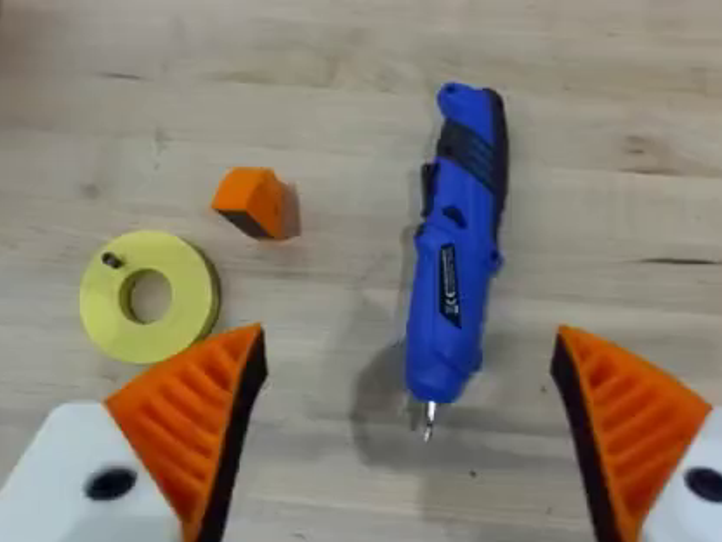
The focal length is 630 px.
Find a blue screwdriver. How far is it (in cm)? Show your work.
Position in the image: (464, 179)
Edges: (443, 403), (473, 87)
Size in pixels = √((473 − 443)² + (403 − 87)²) = 317 px
Real size ≈ 20.2 cm
Distance from the camera = focal length × real size ÷ size in pixels = 630 × 20.2 ÷ 317 = 40.1 cm
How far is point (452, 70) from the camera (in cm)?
44.5
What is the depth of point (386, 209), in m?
0.437
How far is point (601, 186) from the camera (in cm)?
43.4
